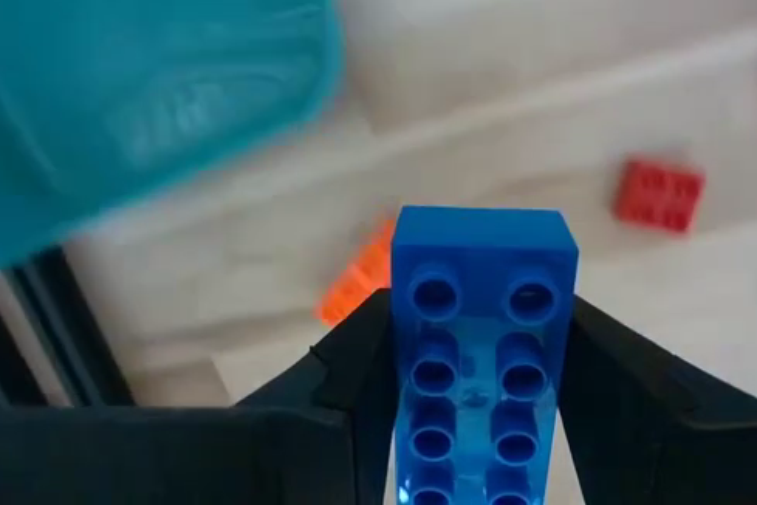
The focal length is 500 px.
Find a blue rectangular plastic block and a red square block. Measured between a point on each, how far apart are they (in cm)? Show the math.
Blue rectangular plastic block: pixel (480, 259), depth ≈ 8.4 cm
Red square block: pixel (660, 192), depth ≈ 23.9 cm
Offset across the image ≈ 10.6 cm
Depth offset = 23.9 − 8.4 = 15.5 cm
Total distance = √(offset across the image² + depth offset²) = √(10.6² + 15.5²) = 18.8 cm
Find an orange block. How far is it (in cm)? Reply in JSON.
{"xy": [364, 278], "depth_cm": 25.2}
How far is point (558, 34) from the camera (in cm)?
23.7
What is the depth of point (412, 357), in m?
0.090
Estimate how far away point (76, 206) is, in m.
0.261
